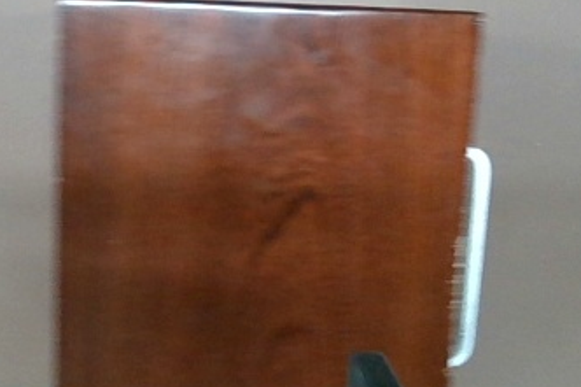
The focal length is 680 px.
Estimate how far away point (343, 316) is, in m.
0.431
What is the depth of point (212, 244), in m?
0.425
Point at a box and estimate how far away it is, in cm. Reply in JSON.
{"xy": [256, 261], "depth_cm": 42.6}
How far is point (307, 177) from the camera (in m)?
0.420
